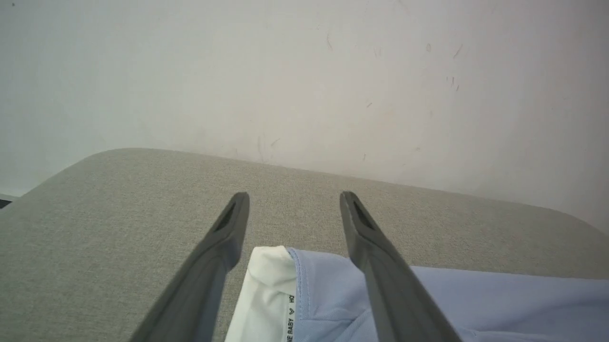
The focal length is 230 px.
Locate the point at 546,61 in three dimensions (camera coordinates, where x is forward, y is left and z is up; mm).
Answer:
(467, -521, 221)

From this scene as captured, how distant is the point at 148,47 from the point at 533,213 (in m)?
0.816

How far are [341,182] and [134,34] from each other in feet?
1.693

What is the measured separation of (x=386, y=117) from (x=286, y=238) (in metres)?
0.397

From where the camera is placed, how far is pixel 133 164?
1.236 ft

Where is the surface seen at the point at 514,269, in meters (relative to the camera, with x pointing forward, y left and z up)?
(0.269, -0.254, -0.127)

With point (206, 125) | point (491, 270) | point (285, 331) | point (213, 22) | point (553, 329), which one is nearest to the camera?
point (285, 331)

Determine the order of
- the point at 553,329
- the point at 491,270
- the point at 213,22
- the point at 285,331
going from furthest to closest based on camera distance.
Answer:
the point at 213,22, the point at 491,270, the point at 553,329, the point at 285,331

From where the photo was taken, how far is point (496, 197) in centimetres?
64.1

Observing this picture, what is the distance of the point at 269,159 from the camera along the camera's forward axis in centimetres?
60.6

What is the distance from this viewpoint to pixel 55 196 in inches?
11.38

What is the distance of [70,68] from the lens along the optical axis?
50.3 centimetres

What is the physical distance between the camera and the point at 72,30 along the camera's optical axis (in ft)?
1.521

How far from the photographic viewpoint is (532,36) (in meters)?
0.445

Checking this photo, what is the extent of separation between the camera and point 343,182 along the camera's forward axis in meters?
0.401

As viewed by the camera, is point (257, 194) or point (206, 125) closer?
point (257, 194)

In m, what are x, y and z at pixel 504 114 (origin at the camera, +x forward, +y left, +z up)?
(0.528, -0.469, 0.118)

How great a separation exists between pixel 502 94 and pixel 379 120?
276 millimetres

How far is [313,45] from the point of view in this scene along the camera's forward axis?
0.472 metres

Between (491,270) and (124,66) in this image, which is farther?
(124,66)

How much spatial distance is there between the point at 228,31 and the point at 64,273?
1.495ft

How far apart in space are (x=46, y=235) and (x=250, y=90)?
40.6cm

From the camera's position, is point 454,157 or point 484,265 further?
point 454,157
